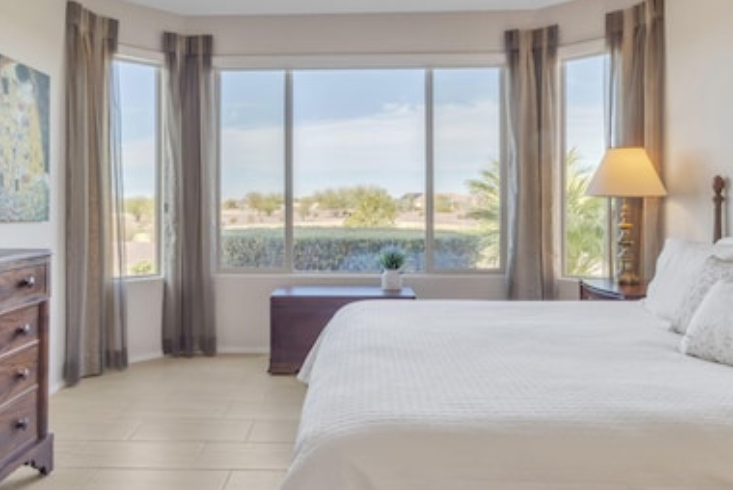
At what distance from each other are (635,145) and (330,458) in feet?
11.8

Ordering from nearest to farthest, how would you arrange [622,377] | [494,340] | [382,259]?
1. [622,377]
2. [494,340]
3. [382,259]

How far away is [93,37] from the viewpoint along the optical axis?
13.5ft

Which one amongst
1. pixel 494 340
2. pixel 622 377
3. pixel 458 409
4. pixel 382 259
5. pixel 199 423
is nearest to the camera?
pixel 458 409

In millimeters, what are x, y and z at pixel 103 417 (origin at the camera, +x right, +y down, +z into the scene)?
(-1474, 957, 3399)

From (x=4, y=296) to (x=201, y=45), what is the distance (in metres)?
2.97

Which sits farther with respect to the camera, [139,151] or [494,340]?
[139,151]

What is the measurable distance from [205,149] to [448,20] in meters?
2.17

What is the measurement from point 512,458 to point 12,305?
6.43 feet

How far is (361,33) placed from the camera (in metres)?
4.76

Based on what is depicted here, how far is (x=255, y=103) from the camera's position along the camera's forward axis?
489 centimetres

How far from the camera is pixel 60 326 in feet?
13.1

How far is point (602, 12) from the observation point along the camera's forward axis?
4.37m

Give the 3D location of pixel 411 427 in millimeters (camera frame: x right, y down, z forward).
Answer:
(97, 400, 1388)

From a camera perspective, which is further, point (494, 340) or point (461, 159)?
point (461, 159)

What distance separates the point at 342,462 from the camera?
132cm

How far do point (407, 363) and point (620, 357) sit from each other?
682mm

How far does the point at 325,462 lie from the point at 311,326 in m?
3.09

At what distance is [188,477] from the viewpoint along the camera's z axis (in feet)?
8.78

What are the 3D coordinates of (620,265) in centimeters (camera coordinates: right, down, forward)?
(167, 12, 416)

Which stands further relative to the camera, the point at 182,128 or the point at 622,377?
the point at 182,128

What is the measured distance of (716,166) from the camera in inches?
138

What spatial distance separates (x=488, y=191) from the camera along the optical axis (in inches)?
193
